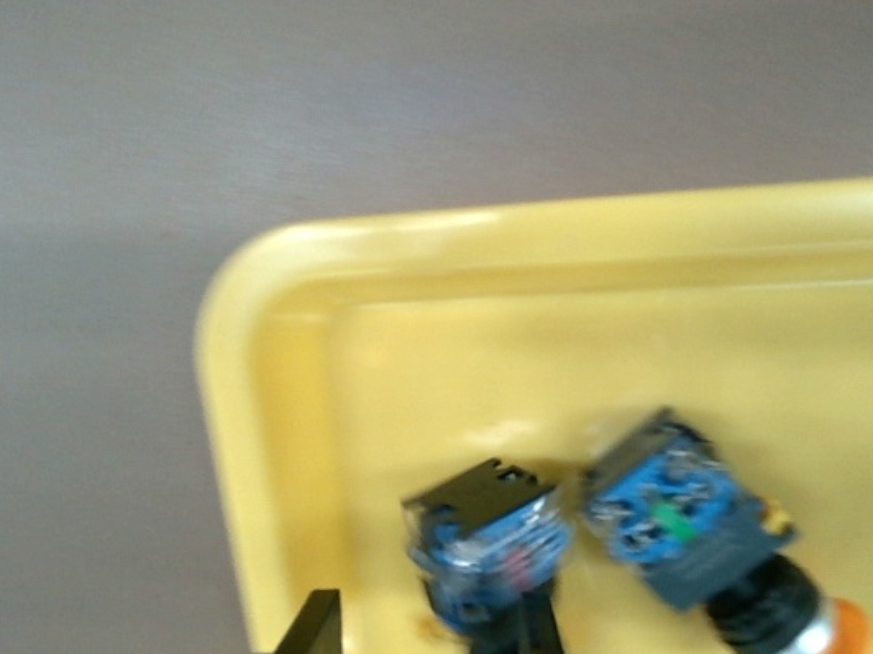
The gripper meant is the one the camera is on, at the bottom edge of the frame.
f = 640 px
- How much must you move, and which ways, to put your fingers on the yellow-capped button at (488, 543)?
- 1.4 centimetres to the right, 2.3 centimetres up, 0.2 centimetres back.
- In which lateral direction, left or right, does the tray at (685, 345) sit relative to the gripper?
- Right.
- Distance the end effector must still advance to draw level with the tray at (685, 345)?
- 1.7 centimetres.
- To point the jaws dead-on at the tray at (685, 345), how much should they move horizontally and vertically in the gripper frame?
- 6.8 centimetres to the right, 7.2 centimetres up.
